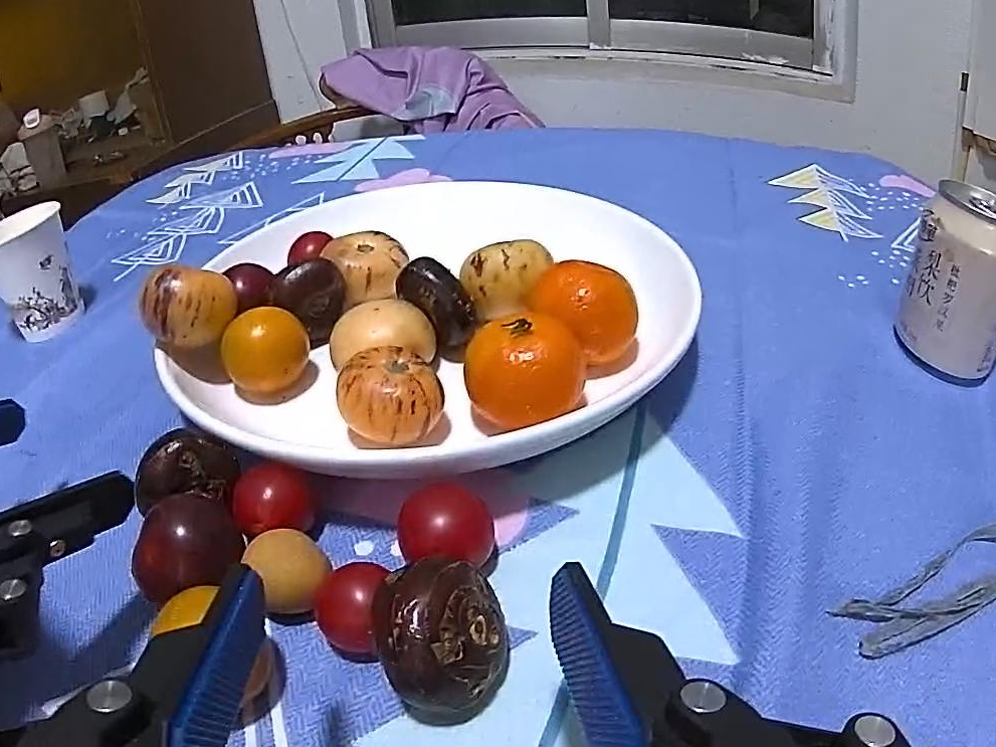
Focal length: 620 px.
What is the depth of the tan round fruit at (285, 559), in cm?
19.5
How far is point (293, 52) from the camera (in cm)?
131.7
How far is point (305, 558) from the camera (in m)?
0.185
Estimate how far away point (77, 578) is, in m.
0.212
